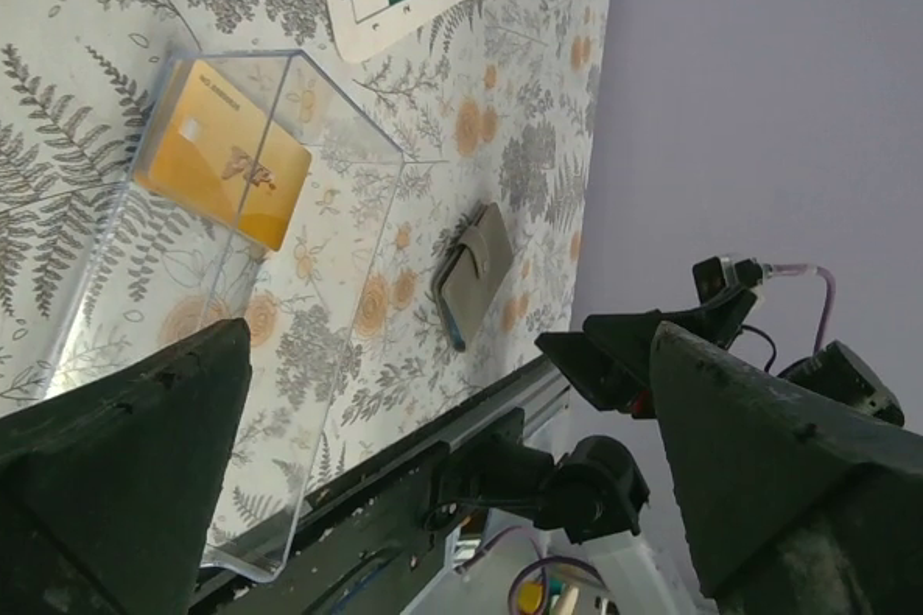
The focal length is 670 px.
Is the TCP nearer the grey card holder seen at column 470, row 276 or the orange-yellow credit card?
The orange-yellow credit card, it's closer.

